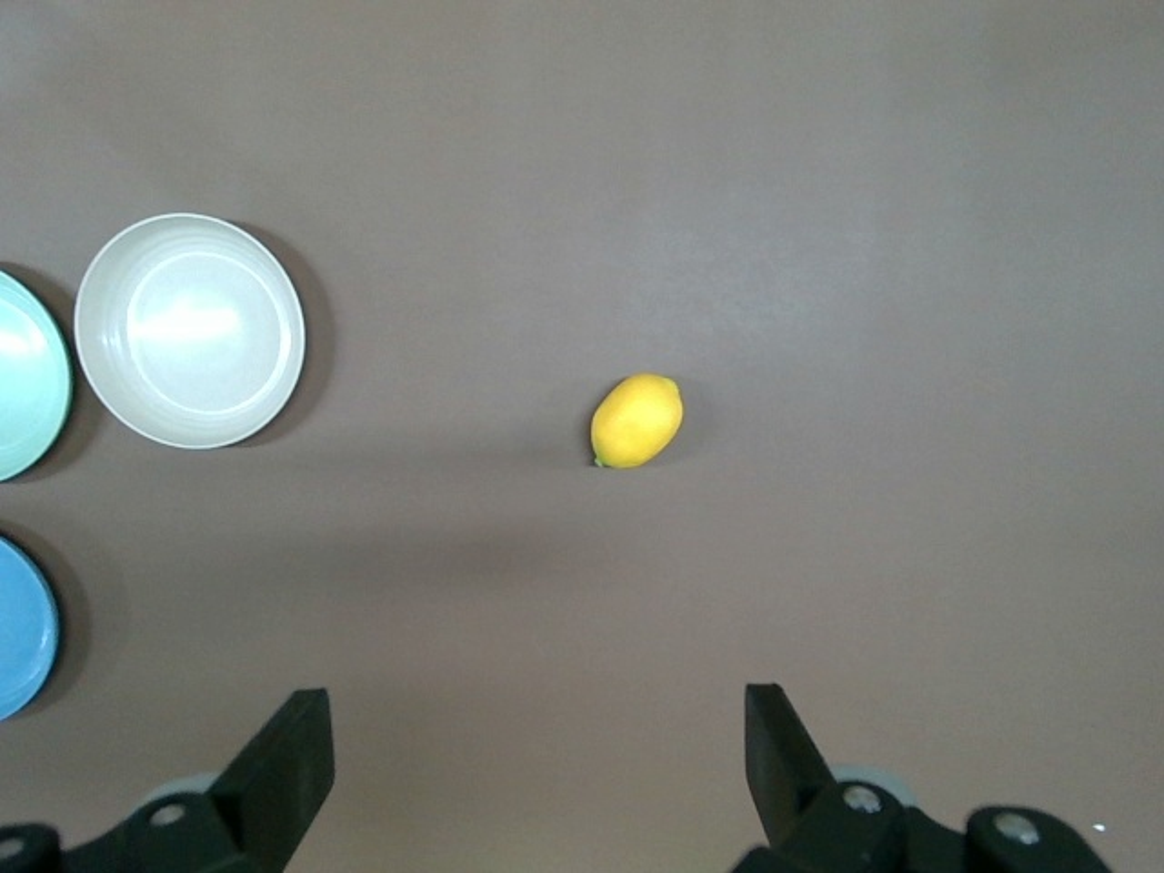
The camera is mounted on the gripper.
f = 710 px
The overall length of the lemon works out to 9.3 centimetres.
Measured from the camera, the lemon is 56.0 centimetres away.
The width of the lemon is 6.3 centimetres.
The camera is separated from the beige plate by 60.8 centimetres.
